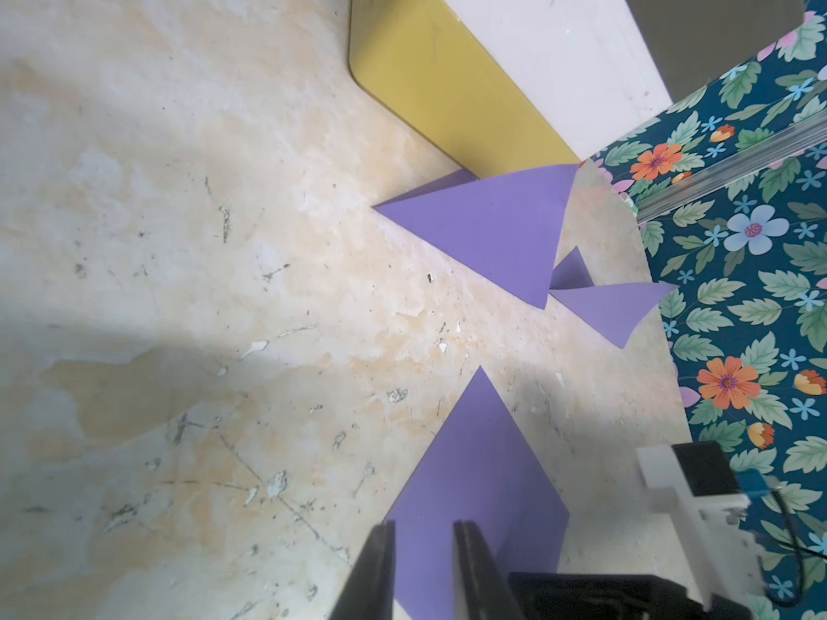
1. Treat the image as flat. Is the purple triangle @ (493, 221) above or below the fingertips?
In the image, the purple triangle @ (493, 221) is above the fingertips.
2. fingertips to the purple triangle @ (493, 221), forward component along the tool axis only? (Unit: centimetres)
Approximately 20.8 centimetres.
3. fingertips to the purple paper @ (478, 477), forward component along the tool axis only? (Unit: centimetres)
Approximately 11.2 centimetres.
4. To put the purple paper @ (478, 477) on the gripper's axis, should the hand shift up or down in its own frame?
Go down.
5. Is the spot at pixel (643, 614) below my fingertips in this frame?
Yes.
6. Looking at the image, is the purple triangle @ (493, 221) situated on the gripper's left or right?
Hmm, right.
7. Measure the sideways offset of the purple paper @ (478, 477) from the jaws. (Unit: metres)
Roughly 0.030 metres right.
